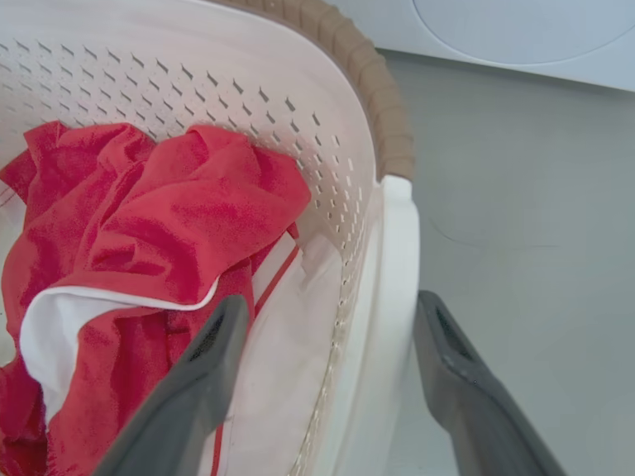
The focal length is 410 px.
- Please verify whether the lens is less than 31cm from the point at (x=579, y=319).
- yes
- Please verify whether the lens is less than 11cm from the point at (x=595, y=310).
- no
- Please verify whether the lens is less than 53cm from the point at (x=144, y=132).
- yes
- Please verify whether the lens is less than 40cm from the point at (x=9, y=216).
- yes
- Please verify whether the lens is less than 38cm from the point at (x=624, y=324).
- yes
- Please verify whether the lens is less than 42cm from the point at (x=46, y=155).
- yes
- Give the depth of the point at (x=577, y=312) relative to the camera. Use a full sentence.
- The camera sees the point at (x=577, y=312) at a depth of 24.3cm.
